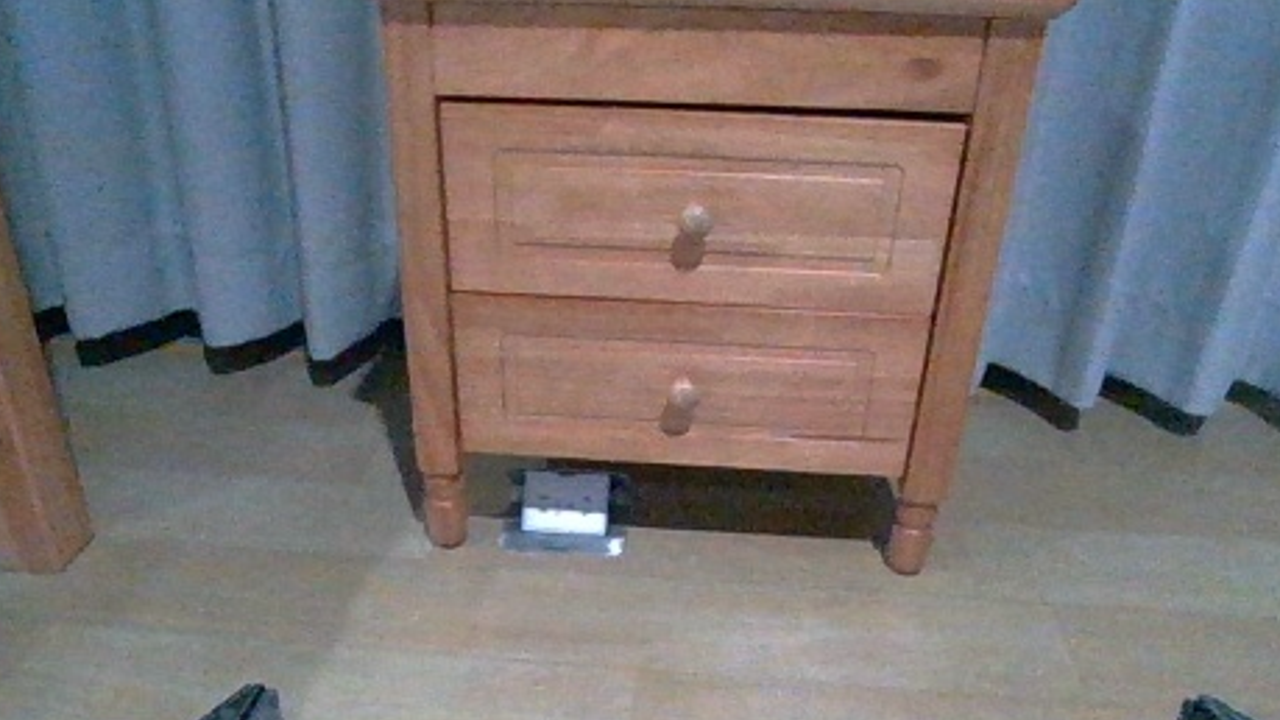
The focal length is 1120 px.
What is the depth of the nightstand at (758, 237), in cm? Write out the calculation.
True span: about 42.9 cm
Edges: (400, 218), (996, 251)
Span in the image = sqrt((996 - 400)^2 + (251 - 218)^2) = 597 px
Depth = focal length * true span / span in the image = 1120 * 42.9 / 597 = 80.5 cm
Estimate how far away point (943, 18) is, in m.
0.716
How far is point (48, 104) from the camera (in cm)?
100.2
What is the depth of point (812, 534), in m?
1.046
